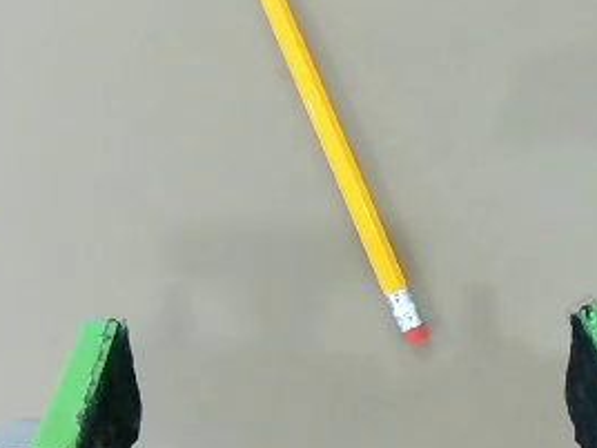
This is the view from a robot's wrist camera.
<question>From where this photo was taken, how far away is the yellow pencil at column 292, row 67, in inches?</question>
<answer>Measured from the camera, the yellow pencil at column 292, row 67 is 9.6 inches away.</answer>
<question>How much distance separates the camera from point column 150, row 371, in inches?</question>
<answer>The distance from the camera to point column 150, row 371 is 10.2 inches.</answer>
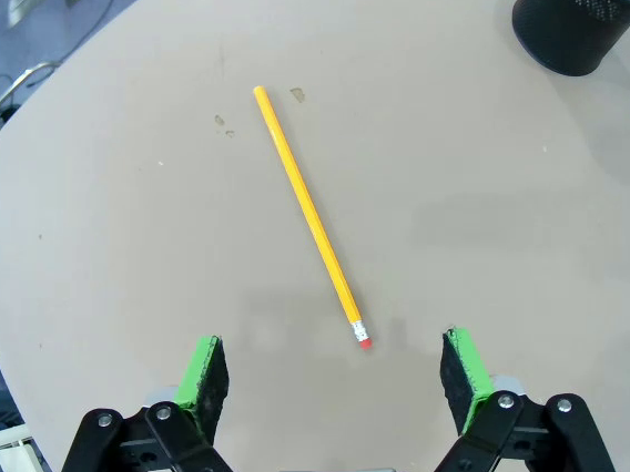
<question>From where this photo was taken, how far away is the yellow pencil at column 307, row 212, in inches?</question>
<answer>Measured from the camera, the yellow pencil at column 307, row 212 is 9.7 inches away.</answer>
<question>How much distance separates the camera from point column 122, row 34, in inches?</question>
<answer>The distance from the camera to point column 122, row 34 is 11.5 inches.</answer>
